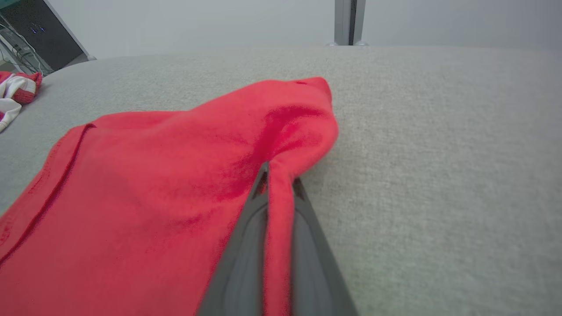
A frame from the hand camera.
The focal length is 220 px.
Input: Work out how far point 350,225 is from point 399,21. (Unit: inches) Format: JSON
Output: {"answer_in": 20.3}
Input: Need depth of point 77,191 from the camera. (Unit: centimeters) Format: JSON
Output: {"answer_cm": 12.0}
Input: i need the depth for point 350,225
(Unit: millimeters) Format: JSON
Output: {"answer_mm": 110}
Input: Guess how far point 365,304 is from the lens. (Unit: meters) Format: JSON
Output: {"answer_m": 0.089}
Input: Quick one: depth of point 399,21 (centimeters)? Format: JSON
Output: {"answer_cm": 44.5}
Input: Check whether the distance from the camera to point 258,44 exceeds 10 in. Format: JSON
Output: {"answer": true}
